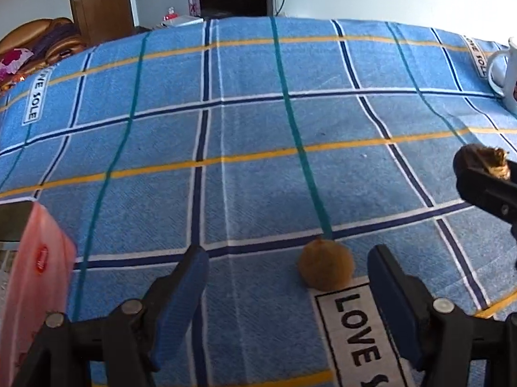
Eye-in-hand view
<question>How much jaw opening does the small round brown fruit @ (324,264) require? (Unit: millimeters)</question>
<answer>27</answer>
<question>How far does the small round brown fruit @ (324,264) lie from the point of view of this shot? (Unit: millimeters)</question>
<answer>130</answer>
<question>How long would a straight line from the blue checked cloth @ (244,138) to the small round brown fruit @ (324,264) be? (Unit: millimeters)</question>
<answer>135</answer>
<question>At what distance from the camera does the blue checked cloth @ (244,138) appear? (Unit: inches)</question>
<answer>9.1</answer>
